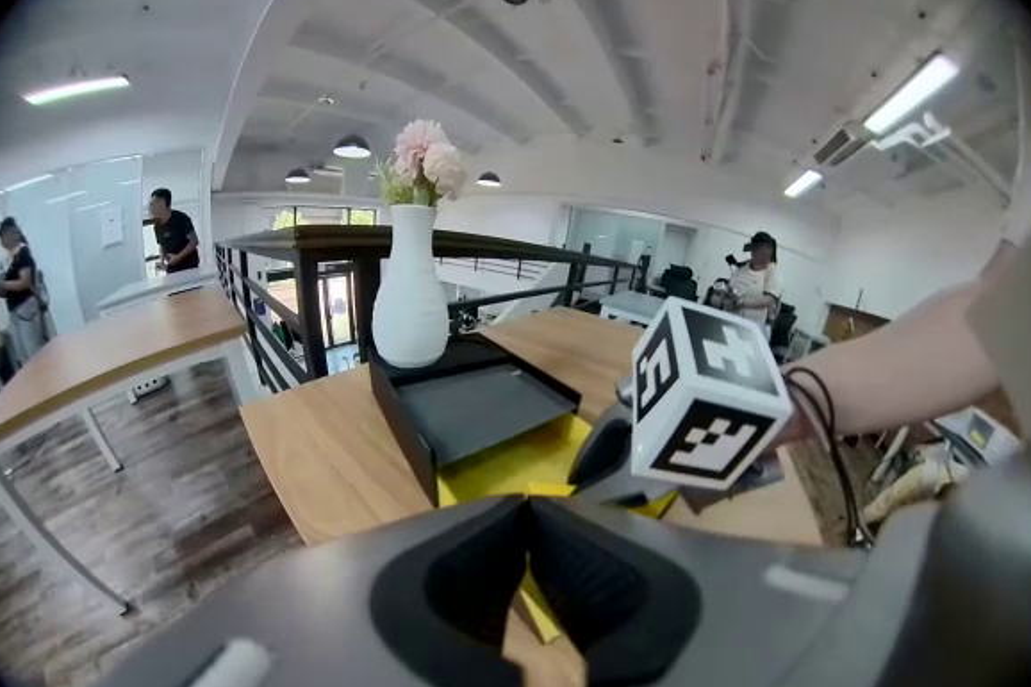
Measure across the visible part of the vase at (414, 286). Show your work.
True size ≈ 7.6 cm
Edges: (380, 286), (441, 286)
Size in the image = 441 - 380 = 61 px
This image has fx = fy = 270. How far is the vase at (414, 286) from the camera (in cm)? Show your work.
Distance from the camera = focal length * true size / size in the image = 270 * 7.6 / 61 = 33.6 cm
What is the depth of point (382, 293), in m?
0.311
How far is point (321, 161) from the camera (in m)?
4.153
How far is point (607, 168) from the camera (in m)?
4.707
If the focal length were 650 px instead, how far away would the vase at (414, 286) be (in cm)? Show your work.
Distance from the camera = focal length * true size / size in the image = 650 * 7.6 / 61 = 81.0 cm
